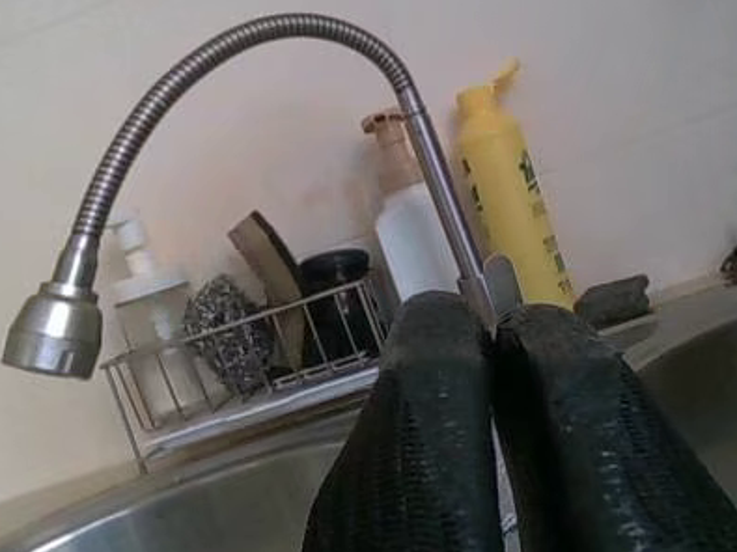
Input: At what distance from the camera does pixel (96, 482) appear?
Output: Approximately 578 millimetres
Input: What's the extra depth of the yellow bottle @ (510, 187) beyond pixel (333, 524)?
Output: Approximately 460 millimetres
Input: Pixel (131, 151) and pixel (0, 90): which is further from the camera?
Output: Pixel (0, 90)
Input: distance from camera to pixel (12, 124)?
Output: Approximately 600 millimetres
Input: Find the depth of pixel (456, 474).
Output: Approximately 62 millimetres
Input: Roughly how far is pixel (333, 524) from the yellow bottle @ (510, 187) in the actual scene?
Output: Approximately 478 millimetres
